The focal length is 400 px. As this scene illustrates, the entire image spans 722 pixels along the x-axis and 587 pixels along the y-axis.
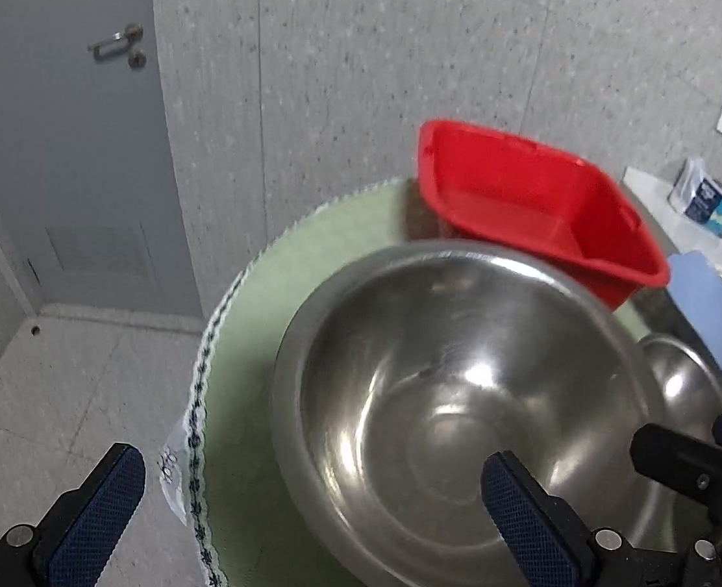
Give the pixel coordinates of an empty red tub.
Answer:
[537,207]

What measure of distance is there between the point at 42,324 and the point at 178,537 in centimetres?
120.7

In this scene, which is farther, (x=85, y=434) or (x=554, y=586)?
(x=85, y=434)

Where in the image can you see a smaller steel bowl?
(684, 382)

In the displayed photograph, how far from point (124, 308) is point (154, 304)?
0.16 meters

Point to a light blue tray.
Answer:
(719, 324)

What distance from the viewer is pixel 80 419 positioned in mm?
1165

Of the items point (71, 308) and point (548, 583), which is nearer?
point (548, 583)

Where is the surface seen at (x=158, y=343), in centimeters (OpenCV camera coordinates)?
(-80.5, 19.0, 146.4)

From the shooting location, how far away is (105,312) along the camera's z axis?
1525 millimetres

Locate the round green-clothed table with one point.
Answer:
[258, 350]

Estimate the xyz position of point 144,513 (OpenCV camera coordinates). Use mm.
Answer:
(-643, 665, 960)

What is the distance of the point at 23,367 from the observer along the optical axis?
49.36 inches

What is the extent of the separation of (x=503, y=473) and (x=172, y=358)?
154.7cm

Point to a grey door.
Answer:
[50,110]

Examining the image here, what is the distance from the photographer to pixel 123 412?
1.22 m

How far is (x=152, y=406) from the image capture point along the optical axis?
126.1 cm

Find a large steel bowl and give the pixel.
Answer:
(460,402)

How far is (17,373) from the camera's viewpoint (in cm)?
122.8

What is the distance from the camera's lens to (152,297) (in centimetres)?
146.8

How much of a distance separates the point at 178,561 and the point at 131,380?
721 millimetres

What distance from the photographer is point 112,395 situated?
125.9 cm
